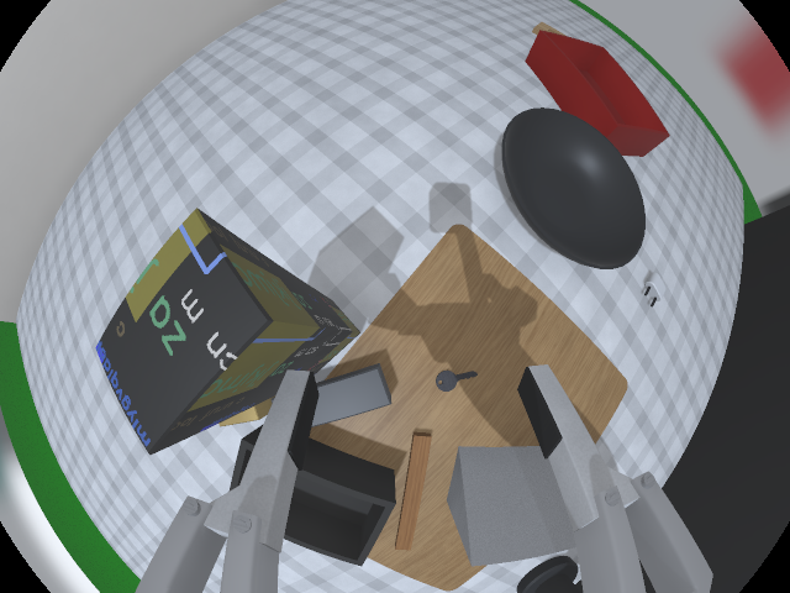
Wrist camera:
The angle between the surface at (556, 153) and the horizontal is 34 degrees.
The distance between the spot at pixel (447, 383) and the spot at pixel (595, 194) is 29.1 cm.
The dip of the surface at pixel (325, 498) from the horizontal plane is 0 degrees.
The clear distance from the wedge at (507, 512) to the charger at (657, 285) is 20.8 cm.
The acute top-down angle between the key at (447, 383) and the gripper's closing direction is 26 degrees.
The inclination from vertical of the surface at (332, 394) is 90 degrees.
